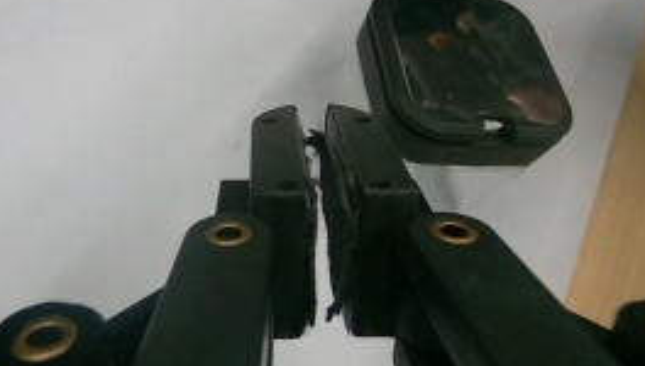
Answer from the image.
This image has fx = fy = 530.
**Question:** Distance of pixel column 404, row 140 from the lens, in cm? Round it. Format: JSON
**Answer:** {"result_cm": 19}

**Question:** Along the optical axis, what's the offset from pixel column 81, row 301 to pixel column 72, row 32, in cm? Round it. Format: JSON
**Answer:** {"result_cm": 6}

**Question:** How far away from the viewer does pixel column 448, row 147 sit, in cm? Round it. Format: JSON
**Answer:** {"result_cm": 19}

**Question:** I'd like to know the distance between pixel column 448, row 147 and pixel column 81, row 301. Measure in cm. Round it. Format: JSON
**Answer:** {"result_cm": 15}

